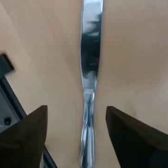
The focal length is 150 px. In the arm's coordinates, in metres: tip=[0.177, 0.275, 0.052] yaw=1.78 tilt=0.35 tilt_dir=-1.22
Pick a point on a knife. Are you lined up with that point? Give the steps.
Knife: pixel (90, 70)
Where the gripper would land: (91, 84)
Gap right in the picture ~ -0.002 m
Gap up in the picture ~ 0.015 m
Picture right, in the arm's axes = (cos(yaw), sin(yaw)) = (cos(1.78), sin(1.78)) = (-0.208, 0.978)
Picture up, in the arm's axes = (-sin(yaw), cos(yaw)) = (-0.978, -0.208)
Move = gap right * picture right + gap up * picture up = -0.002 * (-0.208, 0.978) + 0.015 * (-0.978, -0.208) = (-0.014, -0.005) m
Target = tip + move = (0.177, 0.275) + (-0.014, -0.005) = (0.163, 0.270) m
Distance to move = sqrt((-0.014)**2 + (-0.005)**2) = 0.015 m
Lined up (within 0.02 m)? 0.015 < 0.02, so yes
